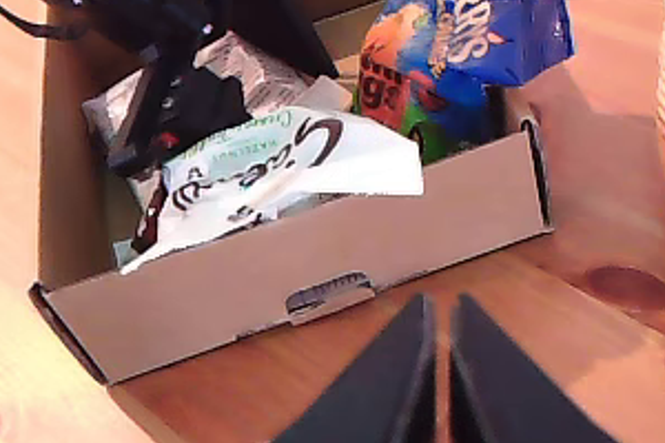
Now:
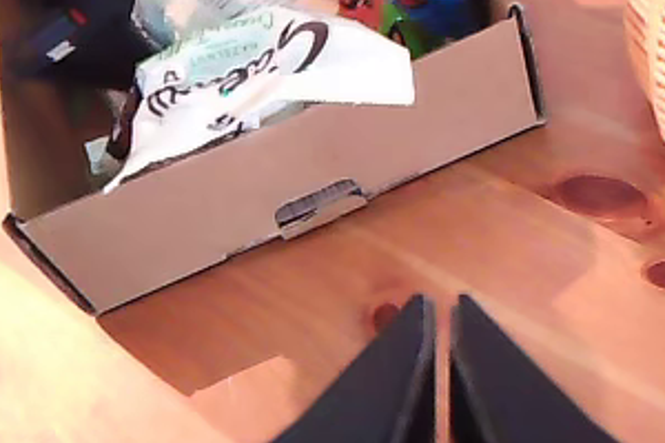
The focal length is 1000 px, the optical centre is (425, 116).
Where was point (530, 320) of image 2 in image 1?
hidden
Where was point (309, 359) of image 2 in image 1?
hidden
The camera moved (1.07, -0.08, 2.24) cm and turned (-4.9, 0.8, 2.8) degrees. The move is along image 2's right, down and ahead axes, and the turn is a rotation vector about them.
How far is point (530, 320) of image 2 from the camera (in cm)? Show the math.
In image 1: hidden, so can't triangulate
Depth ≈ 35.9 cm
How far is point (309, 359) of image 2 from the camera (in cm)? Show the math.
In image 1: hidden, so can't triangulate
Depth ≈ 36.8 cm
